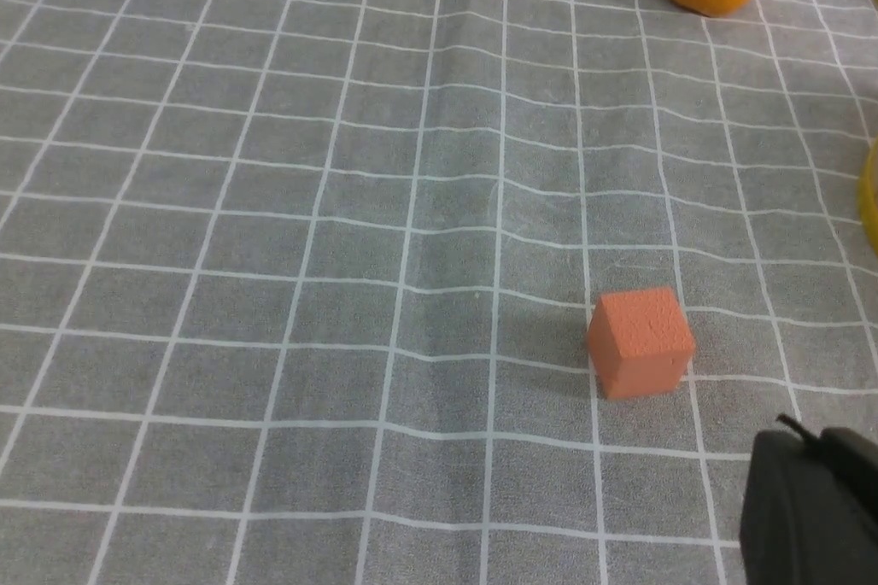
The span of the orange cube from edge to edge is 4.9cm.
